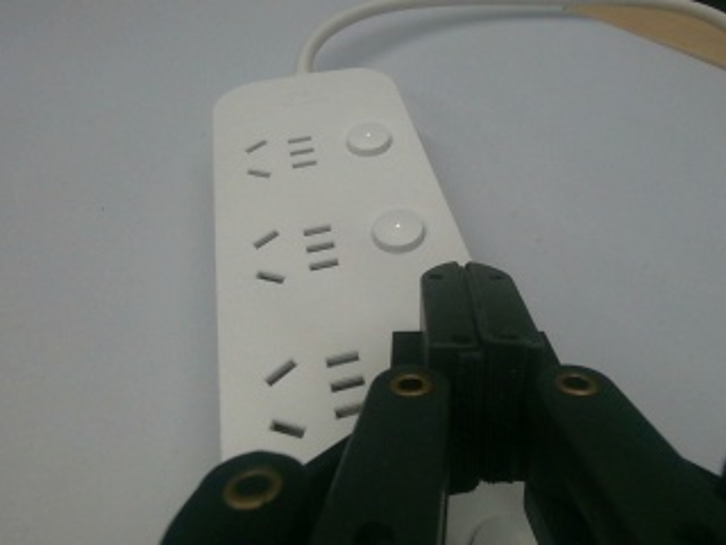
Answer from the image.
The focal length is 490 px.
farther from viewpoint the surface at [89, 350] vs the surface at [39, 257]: The surface at [39, 257].
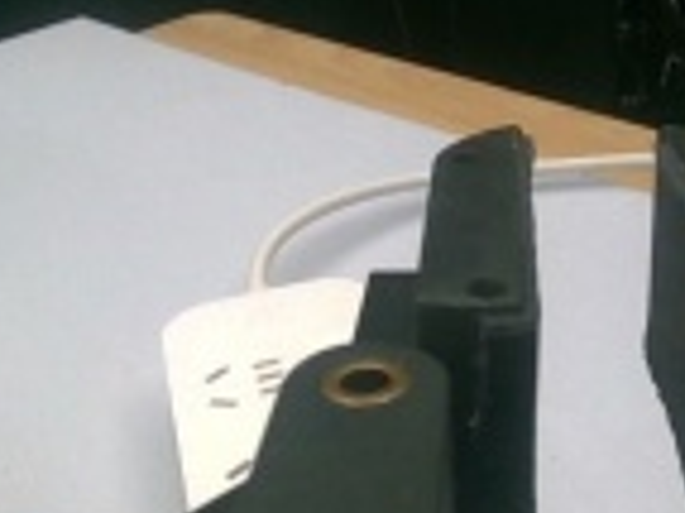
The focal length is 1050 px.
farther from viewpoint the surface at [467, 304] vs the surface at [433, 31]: The surface at [433, 31].
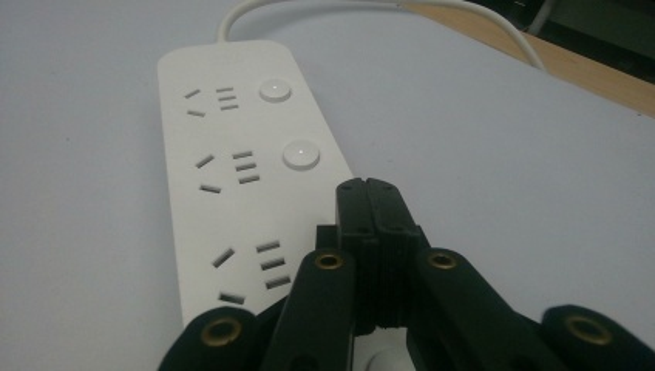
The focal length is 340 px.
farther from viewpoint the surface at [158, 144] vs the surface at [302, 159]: The surface at [158, 144].
